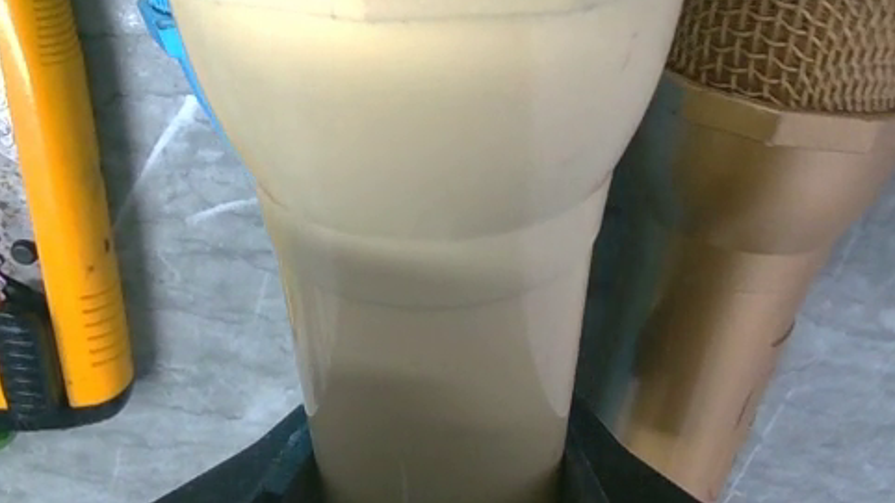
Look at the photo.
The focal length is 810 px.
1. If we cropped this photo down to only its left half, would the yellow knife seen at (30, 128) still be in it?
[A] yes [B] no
A
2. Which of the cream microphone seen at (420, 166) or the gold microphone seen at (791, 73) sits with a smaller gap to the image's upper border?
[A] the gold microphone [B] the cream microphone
A
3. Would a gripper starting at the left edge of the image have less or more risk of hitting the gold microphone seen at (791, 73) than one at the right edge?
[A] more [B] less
B
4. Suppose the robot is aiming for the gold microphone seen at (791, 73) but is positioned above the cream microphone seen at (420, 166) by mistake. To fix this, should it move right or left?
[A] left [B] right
B
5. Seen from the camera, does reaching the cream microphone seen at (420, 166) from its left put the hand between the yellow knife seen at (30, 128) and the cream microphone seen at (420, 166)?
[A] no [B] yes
B
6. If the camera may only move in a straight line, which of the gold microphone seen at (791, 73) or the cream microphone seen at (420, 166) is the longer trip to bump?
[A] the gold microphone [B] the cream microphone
A
